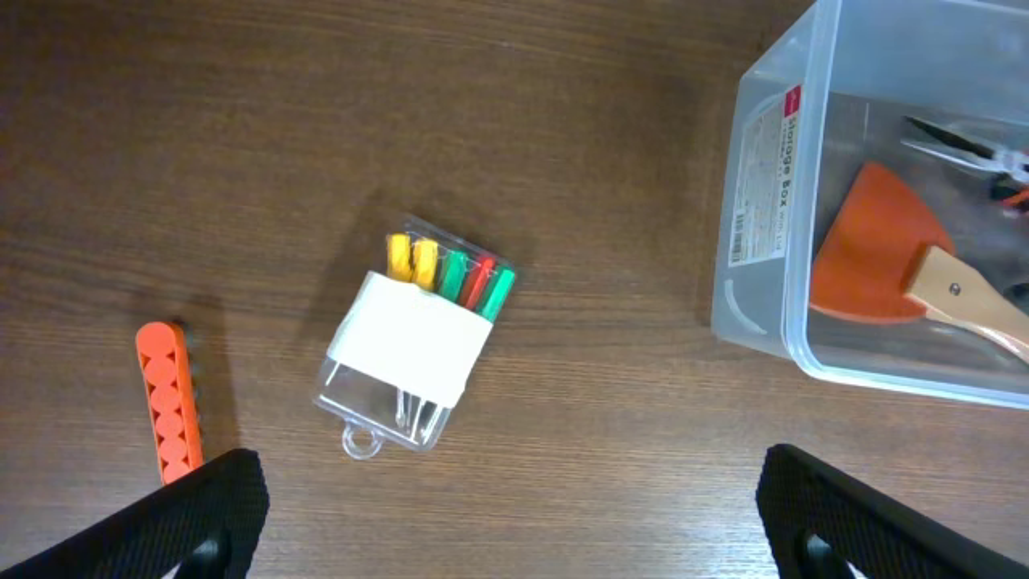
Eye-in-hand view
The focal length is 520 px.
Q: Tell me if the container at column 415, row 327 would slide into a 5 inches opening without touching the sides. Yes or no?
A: yes
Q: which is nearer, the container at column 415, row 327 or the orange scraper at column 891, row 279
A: the container
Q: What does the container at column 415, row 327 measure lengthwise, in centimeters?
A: around 13.5 centimeters
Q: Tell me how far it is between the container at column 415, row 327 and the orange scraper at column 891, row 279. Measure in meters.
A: around 0.281 meters
